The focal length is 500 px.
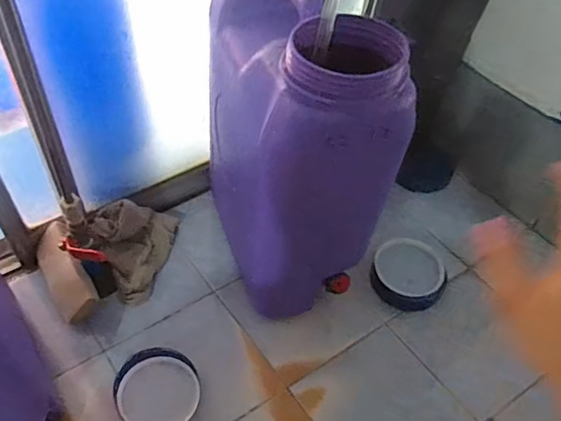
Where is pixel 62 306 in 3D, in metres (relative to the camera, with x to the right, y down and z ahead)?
(-0.339, 0.150, 0.735)

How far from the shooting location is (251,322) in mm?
790

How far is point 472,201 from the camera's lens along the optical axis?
996 millimetres

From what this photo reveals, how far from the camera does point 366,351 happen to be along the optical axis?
2.526 feet

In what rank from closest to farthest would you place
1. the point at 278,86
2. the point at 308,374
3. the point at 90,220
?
1. the point at 278,86
2. the point at 308,374
3. the point at 90,220

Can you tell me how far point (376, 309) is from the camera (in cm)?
82.9

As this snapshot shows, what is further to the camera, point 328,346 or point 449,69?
point 449,69

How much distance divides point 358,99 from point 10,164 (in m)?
0.519

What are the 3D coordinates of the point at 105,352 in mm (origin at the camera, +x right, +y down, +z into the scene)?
(-270, 219, 725)

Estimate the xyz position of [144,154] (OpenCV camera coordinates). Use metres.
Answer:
(-0.227, -0.088, 0.827)

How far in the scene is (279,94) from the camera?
20.89 inches

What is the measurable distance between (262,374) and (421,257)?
34.0 centimetres

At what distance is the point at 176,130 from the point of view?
2.776 feet

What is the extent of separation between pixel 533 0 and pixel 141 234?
2.308 feet

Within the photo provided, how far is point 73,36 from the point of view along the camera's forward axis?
24.75 inches

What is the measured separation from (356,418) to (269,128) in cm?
42.6

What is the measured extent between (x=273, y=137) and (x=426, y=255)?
42.8 centimetres

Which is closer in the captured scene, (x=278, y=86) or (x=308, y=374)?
(x=278, y=86)

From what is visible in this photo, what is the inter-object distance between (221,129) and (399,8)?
318 millimetres

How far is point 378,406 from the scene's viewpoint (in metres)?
0.709

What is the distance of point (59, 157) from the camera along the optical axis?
70.4 centimetres

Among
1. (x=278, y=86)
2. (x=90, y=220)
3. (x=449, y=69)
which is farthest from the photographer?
(x=449, y=69)

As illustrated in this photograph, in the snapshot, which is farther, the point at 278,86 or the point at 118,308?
the point at 118,308
